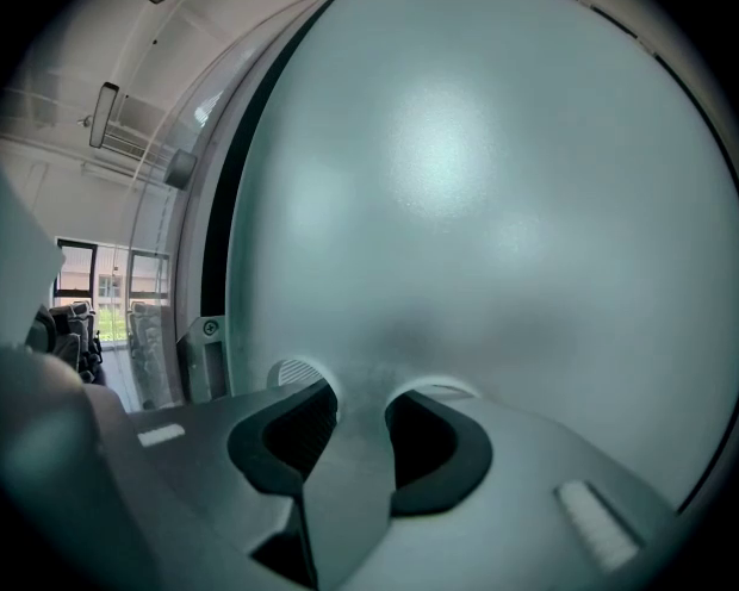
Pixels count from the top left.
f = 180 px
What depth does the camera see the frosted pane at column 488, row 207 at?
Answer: 90 millimetres
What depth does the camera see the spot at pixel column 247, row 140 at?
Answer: 100 millimetres
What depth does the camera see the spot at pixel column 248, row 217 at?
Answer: 105 millimetres
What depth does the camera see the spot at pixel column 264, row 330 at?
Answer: 106 millimetres
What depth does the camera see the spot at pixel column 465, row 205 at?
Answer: 92 millimetres
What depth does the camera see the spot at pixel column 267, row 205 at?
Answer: 104 millimetres
